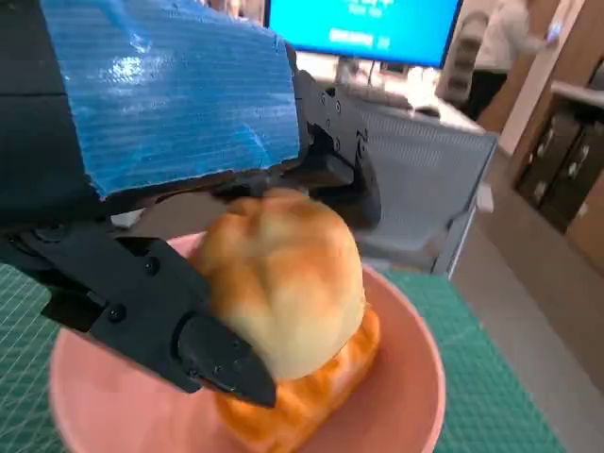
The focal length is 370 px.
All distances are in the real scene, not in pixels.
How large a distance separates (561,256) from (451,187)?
69.36 inches

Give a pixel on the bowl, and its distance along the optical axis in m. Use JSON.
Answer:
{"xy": [411, 378], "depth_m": 0.217}

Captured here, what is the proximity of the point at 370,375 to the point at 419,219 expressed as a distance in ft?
2.608

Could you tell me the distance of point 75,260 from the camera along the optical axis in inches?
2.93

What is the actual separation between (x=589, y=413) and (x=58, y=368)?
1585mm

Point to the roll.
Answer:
(284,284)

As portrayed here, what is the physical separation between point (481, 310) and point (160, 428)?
5.428 feet

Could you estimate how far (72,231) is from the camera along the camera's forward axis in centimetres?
7.3

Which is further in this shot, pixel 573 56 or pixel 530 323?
pixel 573 56

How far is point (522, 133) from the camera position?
3092 millimetres

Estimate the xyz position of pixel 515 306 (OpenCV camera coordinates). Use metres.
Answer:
(0.975, 0.351, 1.667)

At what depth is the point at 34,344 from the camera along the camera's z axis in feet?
0.906

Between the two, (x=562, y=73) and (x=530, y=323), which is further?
(x=562, y=73)

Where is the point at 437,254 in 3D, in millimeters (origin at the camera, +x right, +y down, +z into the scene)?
(390, 73, 1056)

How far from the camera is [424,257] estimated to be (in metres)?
1.060

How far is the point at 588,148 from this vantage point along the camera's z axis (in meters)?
2.244

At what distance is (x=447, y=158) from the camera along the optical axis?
0.872 m

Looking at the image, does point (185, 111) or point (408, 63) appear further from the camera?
point (408, 63)

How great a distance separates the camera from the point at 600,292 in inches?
75.08
